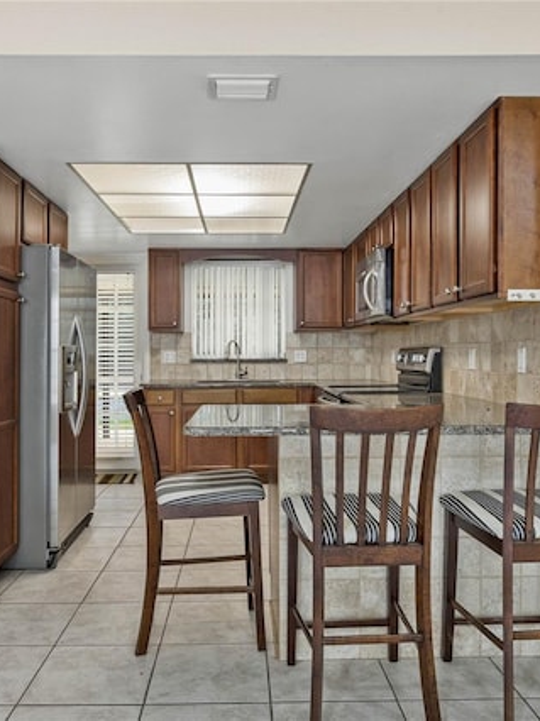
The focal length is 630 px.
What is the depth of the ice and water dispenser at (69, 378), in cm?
354.2
